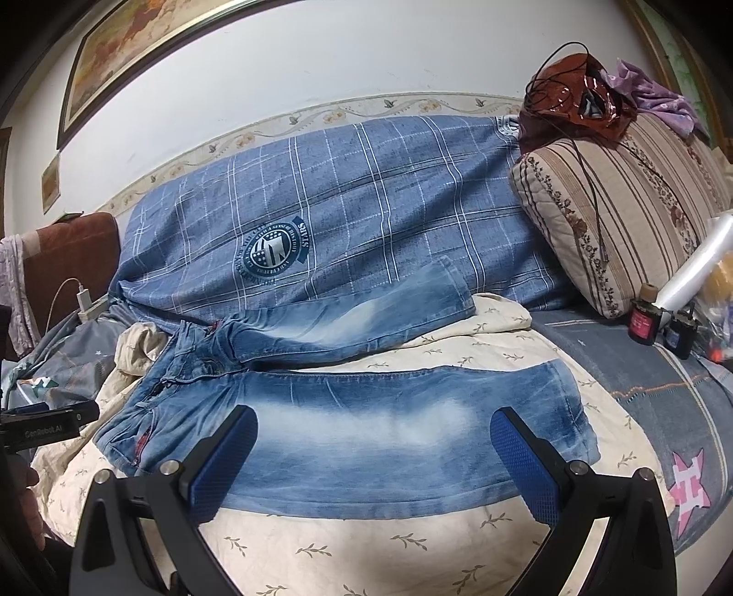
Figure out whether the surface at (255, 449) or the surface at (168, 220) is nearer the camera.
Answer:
The surface at (255, 449) is nearer.
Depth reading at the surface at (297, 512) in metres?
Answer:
About 0.191 m.
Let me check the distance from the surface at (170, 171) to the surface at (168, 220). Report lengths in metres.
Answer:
Best guess: 0.427 m.
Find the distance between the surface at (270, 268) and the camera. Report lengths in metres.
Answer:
About 0.528 m.
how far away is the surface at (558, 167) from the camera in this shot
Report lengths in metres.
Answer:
Somewhere near 0.312 m.
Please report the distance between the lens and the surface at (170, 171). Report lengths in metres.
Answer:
That's 0.719 m.
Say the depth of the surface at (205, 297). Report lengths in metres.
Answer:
Close to 0.519 m.
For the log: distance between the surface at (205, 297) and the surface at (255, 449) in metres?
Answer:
That's roughly 0.394 m.
